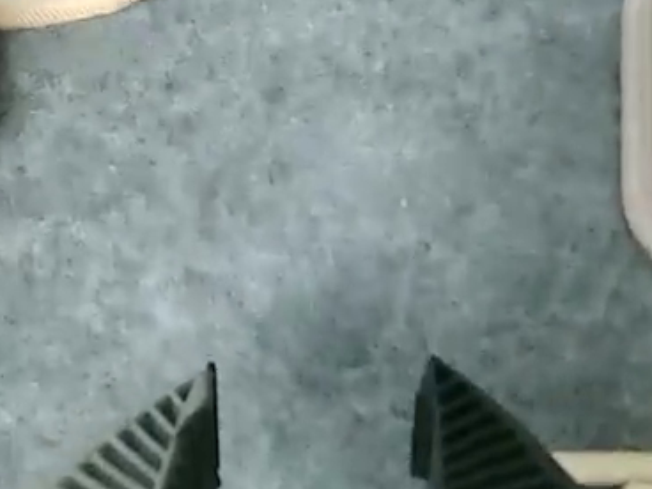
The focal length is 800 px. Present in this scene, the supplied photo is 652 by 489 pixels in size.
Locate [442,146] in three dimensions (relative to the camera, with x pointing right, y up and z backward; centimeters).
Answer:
(2.2, 1.9, -15.8)

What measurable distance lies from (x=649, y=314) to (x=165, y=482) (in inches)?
3.81

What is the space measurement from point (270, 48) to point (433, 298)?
5.9 cm

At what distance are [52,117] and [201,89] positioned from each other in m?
0.032

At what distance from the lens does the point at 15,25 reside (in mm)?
166

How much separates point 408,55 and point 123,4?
61 millimetres

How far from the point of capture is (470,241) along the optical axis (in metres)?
0.155

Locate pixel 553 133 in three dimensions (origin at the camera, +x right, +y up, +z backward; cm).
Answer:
(4.3, 2.1, -15.7)

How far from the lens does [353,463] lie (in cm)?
15.1

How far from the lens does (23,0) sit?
16.6cm

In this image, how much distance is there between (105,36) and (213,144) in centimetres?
3.3

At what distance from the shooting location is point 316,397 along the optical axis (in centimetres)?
15.3

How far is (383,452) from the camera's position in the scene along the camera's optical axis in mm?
151

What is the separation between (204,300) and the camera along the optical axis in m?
0.157

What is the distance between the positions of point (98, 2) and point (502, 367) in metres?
0.111

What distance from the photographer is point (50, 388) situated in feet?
0.522

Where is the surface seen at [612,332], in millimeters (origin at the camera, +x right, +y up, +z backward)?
(52, -16, -151)

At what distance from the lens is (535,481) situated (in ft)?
0.325
